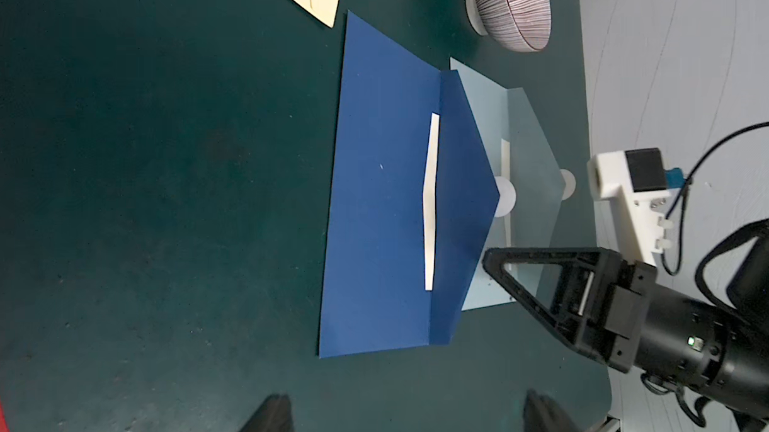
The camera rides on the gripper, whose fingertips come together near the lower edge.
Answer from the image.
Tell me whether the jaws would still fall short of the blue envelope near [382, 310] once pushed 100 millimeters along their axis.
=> yes
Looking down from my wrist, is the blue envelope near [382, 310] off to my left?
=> yes
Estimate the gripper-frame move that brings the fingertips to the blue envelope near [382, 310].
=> 20 millimeters to the left; 122 millimeters down; 165 millimeters forward
